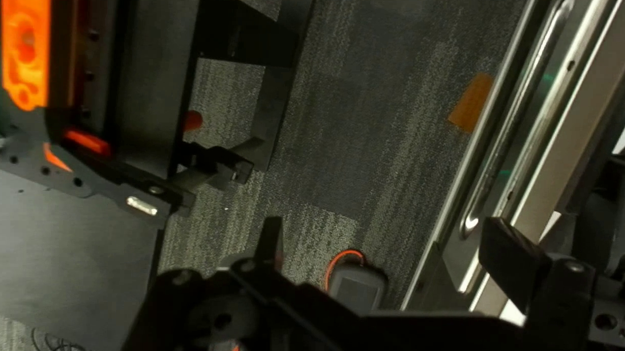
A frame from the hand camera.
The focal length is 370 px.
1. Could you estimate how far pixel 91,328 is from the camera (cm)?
32.0 cm
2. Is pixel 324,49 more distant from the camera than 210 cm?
no
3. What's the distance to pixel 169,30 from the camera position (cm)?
24.1 cm
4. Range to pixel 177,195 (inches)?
9.4 in
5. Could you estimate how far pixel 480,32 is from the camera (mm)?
869 mm
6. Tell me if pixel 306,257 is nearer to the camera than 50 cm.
no
